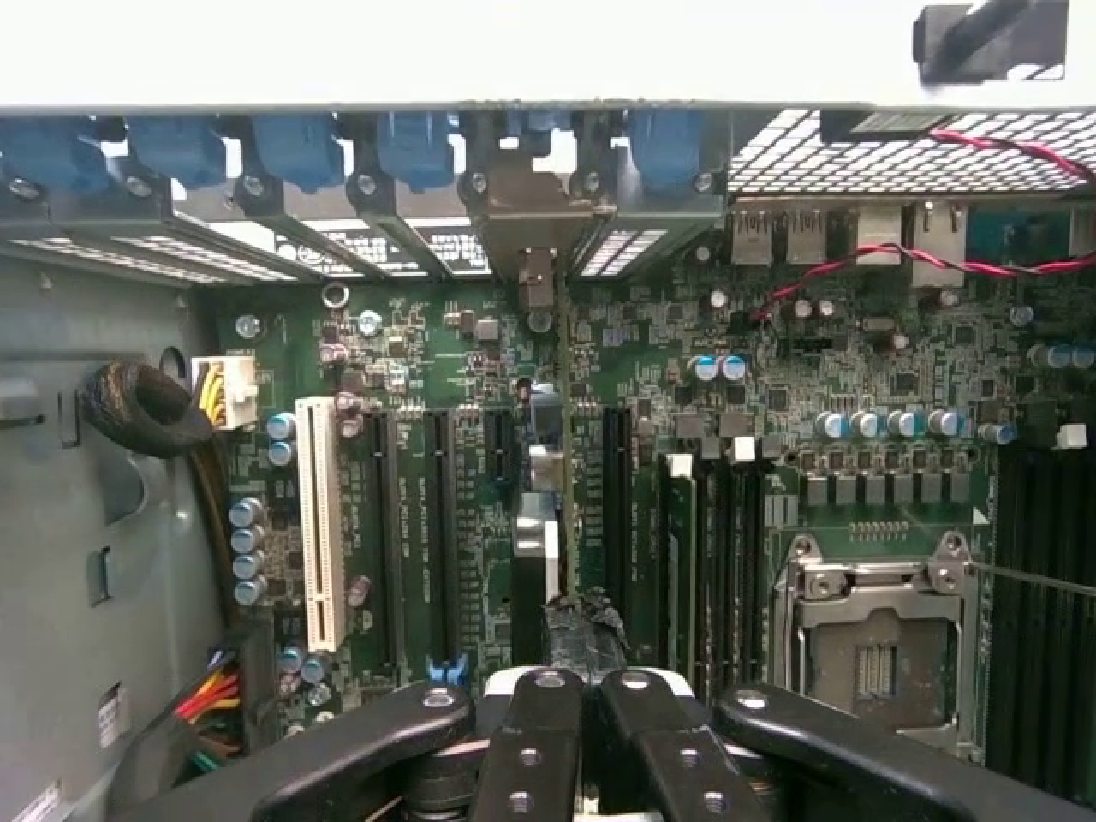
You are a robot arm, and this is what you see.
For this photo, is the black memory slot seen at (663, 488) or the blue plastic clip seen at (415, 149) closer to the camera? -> Closer: the blue plastic clip
